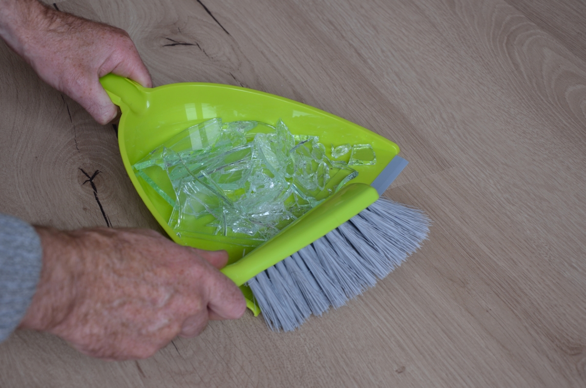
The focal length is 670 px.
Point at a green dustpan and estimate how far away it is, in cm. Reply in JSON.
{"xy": [231, 107], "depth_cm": 63.7}
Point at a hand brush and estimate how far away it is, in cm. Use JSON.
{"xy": [333, 253], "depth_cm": 56.9}
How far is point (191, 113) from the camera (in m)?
0.641
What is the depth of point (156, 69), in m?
0.718
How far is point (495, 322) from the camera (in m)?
0.571
